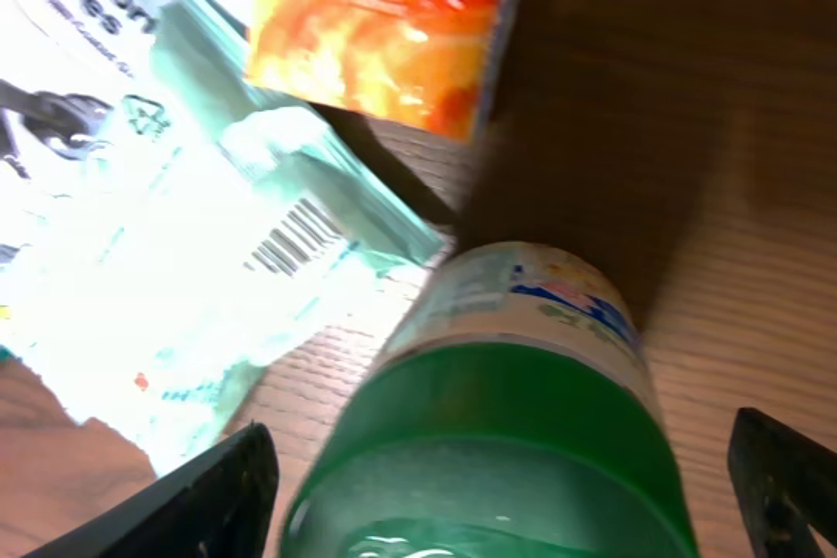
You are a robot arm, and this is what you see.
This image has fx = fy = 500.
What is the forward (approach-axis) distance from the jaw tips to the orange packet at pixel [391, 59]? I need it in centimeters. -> 3.7 cm
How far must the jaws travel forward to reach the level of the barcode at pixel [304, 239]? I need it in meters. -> 0.043 m
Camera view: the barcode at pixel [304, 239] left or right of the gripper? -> Left
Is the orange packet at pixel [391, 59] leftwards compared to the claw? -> Yes
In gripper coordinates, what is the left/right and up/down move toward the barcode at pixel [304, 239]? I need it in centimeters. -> 4.6 cm left, 2.8 cm up
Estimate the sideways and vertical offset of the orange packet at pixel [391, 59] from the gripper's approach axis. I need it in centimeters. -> 2.0 cm left, 6.9 cm up
